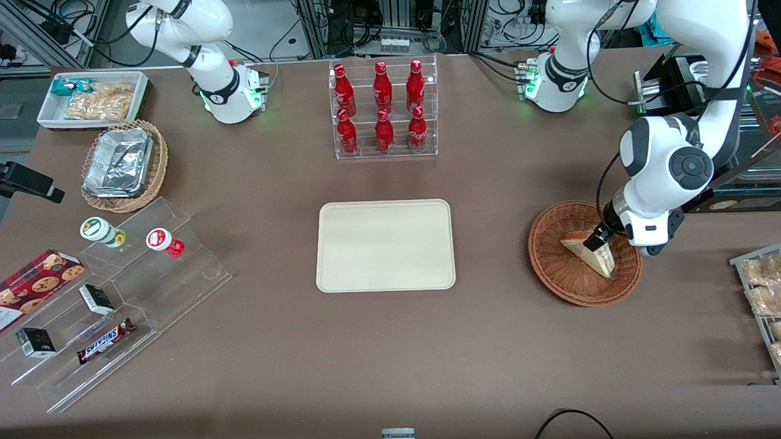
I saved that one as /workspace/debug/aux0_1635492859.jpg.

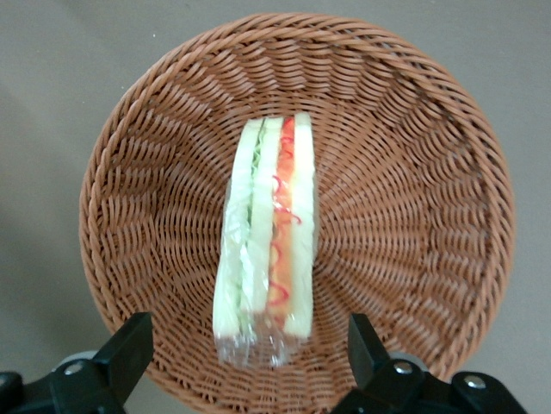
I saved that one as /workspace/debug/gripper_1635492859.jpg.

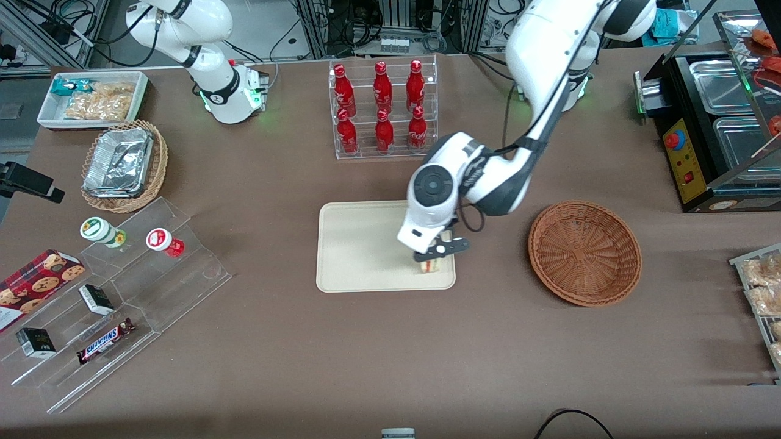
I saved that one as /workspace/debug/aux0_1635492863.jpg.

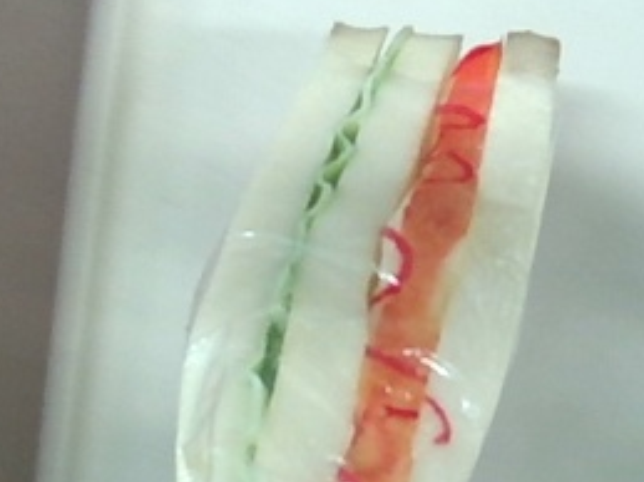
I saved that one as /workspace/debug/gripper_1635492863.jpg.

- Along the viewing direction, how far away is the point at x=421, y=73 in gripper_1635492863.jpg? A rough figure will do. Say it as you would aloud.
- Seven inches.
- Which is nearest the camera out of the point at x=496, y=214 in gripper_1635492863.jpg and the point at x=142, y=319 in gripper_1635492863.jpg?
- The point at x=496, y=214 in gripper_1635492863.jpg.
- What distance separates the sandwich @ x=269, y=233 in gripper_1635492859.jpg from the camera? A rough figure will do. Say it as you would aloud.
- Seven inches.
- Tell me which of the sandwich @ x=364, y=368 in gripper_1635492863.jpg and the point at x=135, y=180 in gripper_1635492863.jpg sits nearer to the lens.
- The sandwich @ x=364, y=368 in gripper_1635492863.jpg.
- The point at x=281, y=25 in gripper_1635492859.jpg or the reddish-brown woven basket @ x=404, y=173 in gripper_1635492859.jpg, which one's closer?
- The point at x=281, y=25 in gripper_1635492859.jpg.
